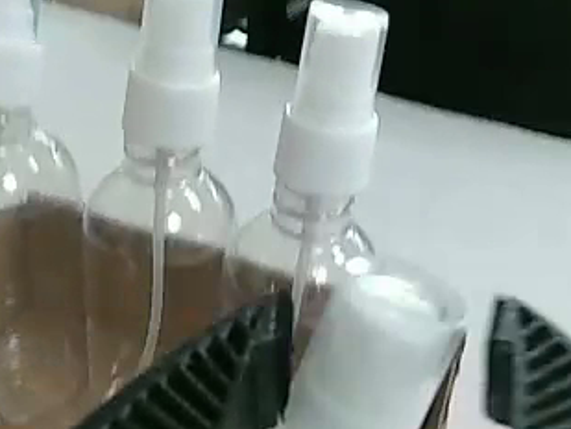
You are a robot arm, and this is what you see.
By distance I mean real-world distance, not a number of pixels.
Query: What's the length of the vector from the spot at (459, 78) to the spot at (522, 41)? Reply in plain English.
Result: distance from the spot at (459, 78) to the spot at (522, 41) is roughly 0.060 m
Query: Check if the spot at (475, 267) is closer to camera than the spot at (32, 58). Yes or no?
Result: No
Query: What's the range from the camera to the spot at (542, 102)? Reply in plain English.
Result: The estimated depth of the spot at (542, 102) from the camera is 0.627 m.
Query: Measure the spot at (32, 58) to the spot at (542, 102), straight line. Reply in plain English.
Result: Measured point to point, the spot at (32, 58) and the spot at (542, 102) are 0.490 m apart.
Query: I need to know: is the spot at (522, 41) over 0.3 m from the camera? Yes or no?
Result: Yes
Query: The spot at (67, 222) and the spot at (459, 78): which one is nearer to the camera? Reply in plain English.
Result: Between the spot at (67, 222) and the spot at (459, 78), the one that comes first in depth is the spot at (67, 222).
